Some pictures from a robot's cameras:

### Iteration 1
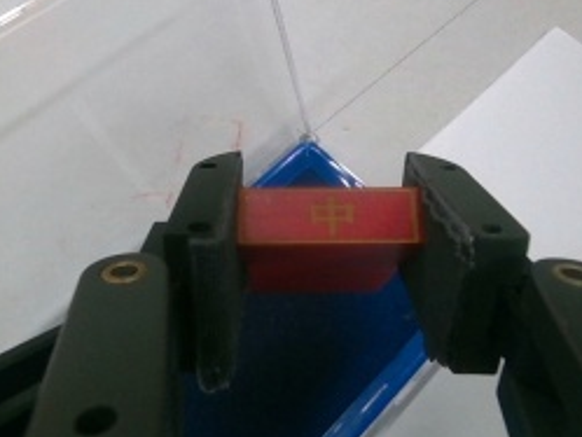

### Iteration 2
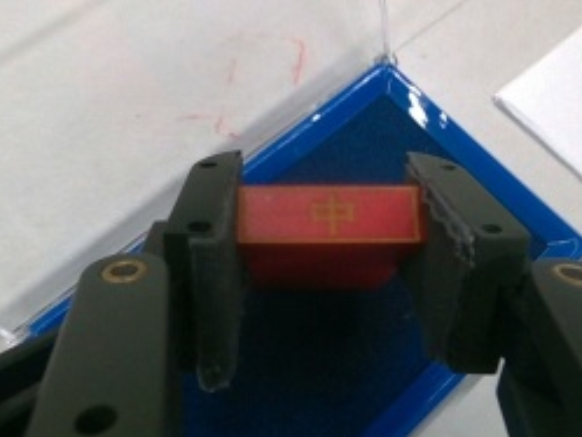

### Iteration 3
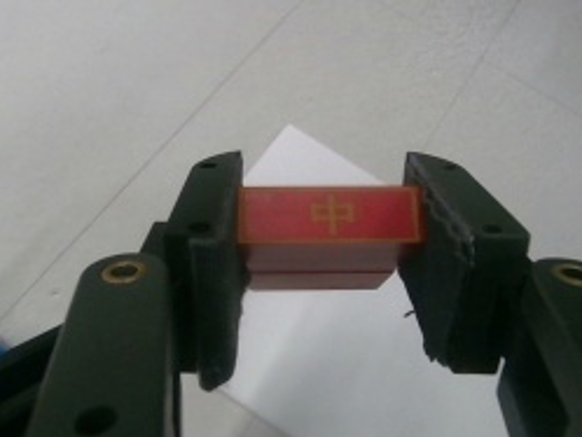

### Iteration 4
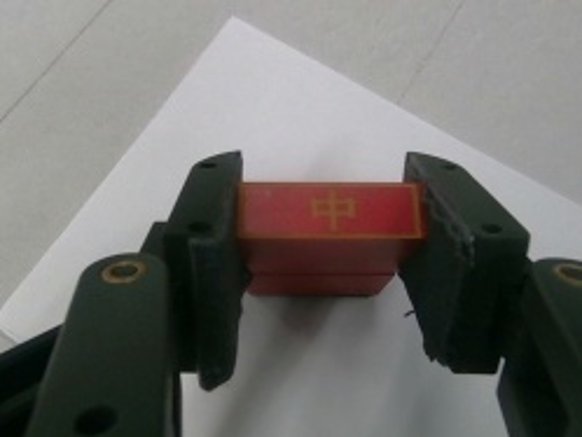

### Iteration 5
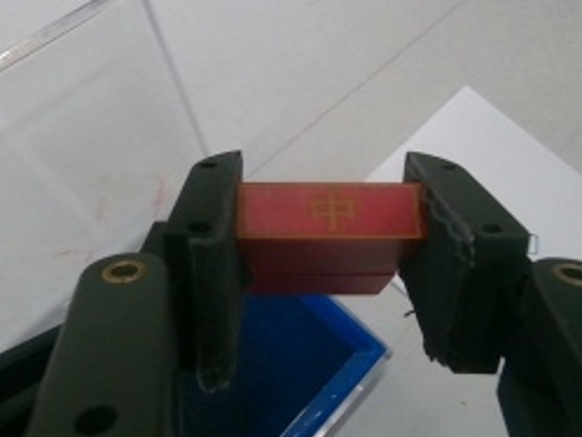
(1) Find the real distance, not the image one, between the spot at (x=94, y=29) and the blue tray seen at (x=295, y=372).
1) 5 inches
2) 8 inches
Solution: 1
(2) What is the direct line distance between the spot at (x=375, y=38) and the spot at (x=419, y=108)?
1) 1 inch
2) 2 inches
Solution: 2
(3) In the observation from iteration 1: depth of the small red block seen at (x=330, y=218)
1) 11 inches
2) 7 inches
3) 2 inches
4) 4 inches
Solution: 4
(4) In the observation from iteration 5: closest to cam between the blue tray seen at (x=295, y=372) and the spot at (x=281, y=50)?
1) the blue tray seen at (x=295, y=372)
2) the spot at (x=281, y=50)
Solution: 1
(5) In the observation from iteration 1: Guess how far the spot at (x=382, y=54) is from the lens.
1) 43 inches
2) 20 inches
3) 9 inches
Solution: 3
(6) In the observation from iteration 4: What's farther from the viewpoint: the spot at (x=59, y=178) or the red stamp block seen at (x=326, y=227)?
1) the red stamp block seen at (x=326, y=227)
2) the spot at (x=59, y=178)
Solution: 2
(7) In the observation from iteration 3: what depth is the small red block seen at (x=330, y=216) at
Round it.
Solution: 4 inches.
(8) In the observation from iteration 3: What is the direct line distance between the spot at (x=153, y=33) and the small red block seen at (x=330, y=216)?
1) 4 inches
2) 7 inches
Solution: 2
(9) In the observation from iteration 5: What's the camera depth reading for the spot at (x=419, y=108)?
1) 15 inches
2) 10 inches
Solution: 2
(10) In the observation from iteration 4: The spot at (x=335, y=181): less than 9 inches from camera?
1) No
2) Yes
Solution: 2
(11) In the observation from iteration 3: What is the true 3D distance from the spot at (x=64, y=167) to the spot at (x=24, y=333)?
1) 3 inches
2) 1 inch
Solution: 1
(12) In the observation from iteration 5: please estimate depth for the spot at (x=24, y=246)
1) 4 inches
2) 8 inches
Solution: 2
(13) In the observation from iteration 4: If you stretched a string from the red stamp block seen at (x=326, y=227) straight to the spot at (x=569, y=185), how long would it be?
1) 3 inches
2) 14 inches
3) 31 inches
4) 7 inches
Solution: 1
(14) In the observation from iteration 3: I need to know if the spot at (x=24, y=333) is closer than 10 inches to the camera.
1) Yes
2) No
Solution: 1
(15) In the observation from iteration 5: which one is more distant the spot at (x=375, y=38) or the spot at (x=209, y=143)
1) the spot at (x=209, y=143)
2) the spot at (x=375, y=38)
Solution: 2
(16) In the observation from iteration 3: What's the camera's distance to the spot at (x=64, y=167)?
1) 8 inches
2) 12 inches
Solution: 1
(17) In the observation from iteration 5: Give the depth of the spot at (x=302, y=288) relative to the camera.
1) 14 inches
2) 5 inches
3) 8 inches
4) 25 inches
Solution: 2
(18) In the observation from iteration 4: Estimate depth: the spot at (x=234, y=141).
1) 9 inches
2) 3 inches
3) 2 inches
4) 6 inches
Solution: 4
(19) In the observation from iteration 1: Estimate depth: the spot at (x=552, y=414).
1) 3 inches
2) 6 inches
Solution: 1
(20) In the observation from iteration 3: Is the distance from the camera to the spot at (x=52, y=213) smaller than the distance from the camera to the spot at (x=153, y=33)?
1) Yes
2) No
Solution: 1
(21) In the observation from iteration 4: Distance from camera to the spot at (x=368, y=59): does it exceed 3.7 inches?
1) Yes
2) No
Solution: 1
